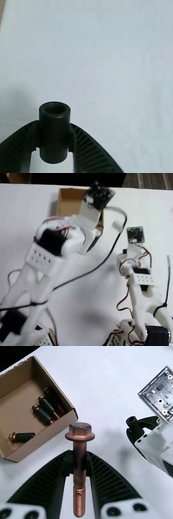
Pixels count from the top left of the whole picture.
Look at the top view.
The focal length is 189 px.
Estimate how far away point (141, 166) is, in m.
0.166
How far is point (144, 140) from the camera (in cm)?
17.2
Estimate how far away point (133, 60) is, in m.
0.193
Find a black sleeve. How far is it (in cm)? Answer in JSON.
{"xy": [54, 132], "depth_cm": 11.9}
